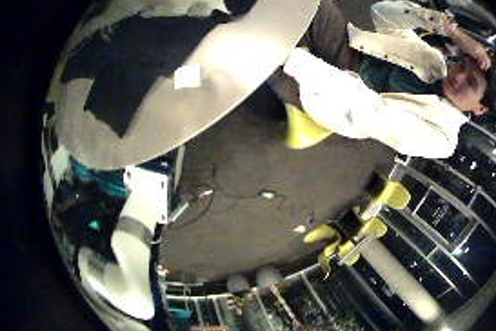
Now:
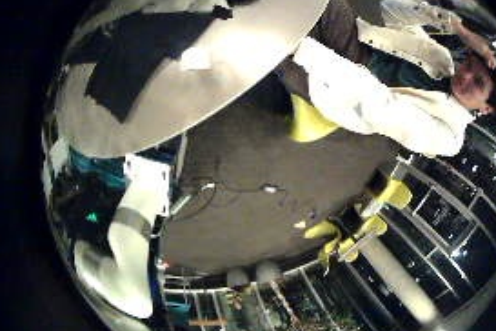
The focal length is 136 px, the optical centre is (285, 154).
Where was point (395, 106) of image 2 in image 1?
[385, 112]
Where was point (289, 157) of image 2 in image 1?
[286, 162]
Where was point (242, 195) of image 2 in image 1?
[240, 201]
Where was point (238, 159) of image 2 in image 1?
[236, 165]
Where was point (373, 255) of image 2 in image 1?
[373, 256]
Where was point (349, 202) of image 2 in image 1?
[348, 205]
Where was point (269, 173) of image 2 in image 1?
[267, 179]
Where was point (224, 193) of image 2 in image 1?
[222, 200]
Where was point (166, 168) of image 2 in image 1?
[164, 178]
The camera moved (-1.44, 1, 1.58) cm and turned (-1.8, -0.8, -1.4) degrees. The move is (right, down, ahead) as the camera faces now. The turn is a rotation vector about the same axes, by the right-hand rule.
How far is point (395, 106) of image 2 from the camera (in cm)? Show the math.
Match in image 1: (385, 112)
Lens distortion: too large to triangulate
Depth ≈ 29.2 cm
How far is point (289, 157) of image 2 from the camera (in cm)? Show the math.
Match in image 1: (286, 162)
Lens distortion: small
Corrected for the turn = (286, 162) rotated by (1.8, 0.8, 1.4) degrees = (288, 158)
Parallax in x = 288 − 289 = -1 px, too small to triangulate
Depth ≈ 130.2 cm
